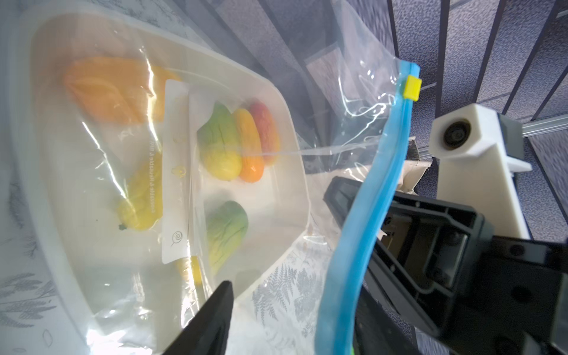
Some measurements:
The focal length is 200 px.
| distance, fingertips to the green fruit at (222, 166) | 9 inches. |
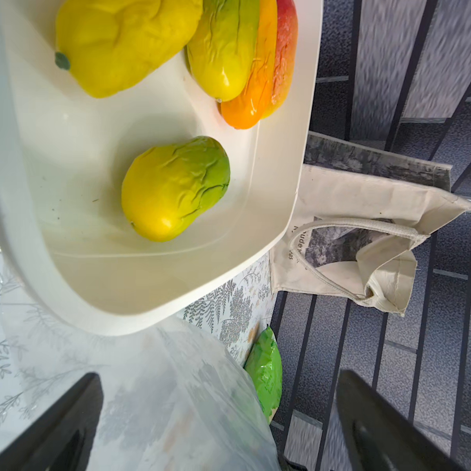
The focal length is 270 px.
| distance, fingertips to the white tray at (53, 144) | 6 inches. |
